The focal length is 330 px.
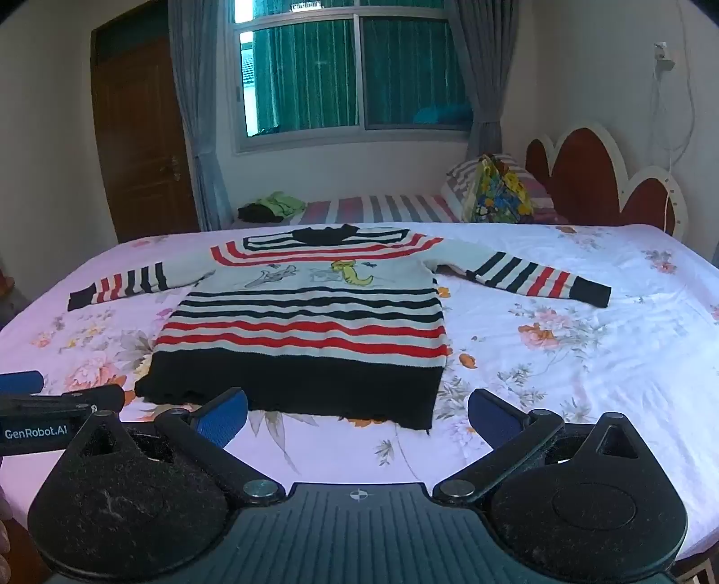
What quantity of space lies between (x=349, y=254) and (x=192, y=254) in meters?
0.368

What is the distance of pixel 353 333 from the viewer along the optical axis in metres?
0.438

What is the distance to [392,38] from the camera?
62.29 inches

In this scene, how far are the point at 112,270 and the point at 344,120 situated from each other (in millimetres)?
1725

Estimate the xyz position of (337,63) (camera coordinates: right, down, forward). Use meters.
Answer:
(-0.147, -1.567, 1.676)

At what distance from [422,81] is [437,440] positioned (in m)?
2.172

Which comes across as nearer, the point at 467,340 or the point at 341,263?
the point at 467,340

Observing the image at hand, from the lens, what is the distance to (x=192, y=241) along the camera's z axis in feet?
2.608

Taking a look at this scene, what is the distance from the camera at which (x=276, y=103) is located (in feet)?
5.895

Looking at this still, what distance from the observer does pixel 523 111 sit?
5.649 feet

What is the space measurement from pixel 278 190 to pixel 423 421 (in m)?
2.011

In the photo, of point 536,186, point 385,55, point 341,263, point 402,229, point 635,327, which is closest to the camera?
point 635,327

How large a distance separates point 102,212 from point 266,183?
137.7 centimetres

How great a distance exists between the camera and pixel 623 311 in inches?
17.22

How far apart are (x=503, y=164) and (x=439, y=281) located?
53.34 inches

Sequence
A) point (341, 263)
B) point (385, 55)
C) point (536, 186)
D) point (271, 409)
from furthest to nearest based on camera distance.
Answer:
point (385, 55)
point (536, 186)
point (341, 263)
point (271, 409)

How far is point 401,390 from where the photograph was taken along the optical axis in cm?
34.9

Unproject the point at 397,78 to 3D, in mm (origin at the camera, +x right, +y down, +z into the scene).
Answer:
(232, -1476, 1734)

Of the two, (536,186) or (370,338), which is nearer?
(370,338)

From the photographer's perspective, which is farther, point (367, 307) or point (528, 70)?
point (528, 70)

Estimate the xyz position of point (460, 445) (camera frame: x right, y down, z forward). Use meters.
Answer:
(0.092, 0.123, 0.282)

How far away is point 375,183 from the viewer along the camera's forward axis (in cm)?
203.0

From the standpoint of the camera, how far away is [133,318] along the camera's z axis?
1.612 feet
